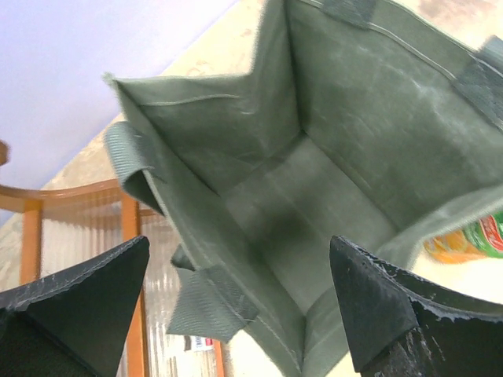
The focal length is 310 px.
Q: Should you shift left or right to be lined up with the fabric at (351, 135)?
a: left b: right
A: b
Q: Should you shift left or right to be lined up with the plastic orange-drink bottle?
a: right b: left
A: a
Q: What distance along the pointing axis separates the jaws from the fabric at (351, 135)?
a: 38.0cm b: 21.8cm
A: b
